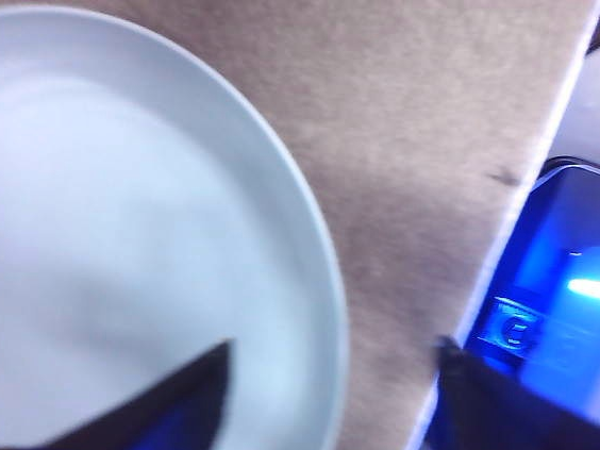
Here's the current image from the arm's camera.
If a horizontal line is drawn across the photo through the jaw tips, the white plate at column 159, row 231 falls above it.
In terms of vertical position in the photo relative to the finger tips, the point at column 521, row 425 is further down.
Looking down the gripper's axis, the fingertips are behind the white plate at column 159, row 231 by 1.8 in.
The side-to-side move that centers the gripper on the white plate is 2.4 in left.
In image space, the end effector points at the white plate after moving up.
